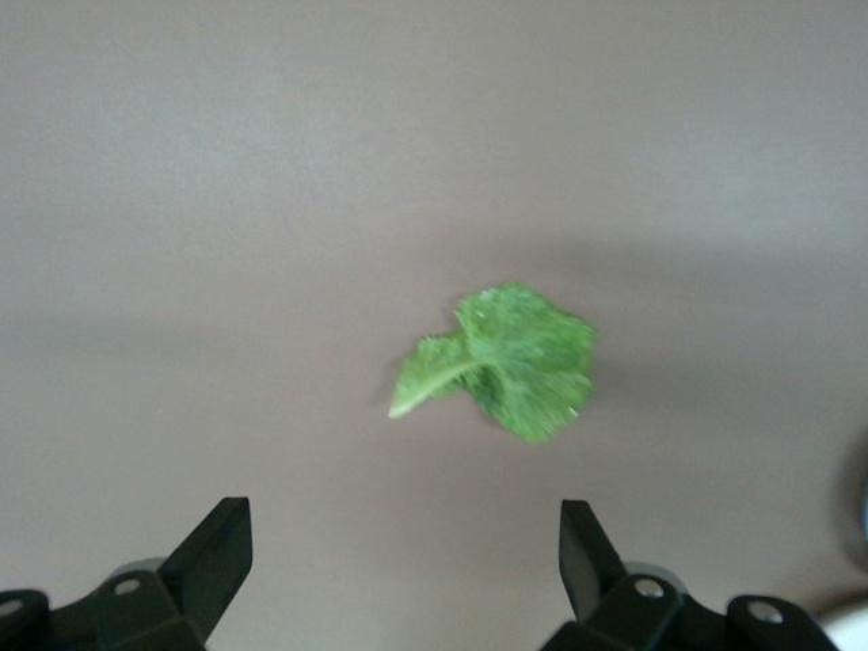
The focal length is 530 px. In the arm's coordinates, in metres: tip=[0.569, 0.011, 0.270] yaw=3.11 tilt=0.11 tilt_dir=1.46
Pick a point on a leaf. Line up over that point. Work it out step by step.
Leaf: pixel (517, 353)
Where the gripper would land: (428, 339)
Error right in the picture ~ 0.071 m
Error up in the picture ~ -0.011 m
Picture right, in the arm's axes = (cos(yaw), sin(yaw)) = (cos(3.11), sin(3.11)) = (-1.000, 0.032)
Picture up, in the arm's axes = (-sin(yaw), cos(yaw)) = (-0.032, -1.000)
Move = error right * picture right + error up * picture up = 0.071 * (-1.000, 0.032) + (-0.011) * (-0.032, -1.000) = (-0.071, 0.013) m
Target = tip + move = (0.569, 0.011) + (-0.071, 0.013) = (0.498, 0.024) m
Length of the move = sqrt((-0.071)**2 + 0.013**2) = 0.072 m
Lined up already (within 0.02 m)? 0.072 >= 0.02, so no
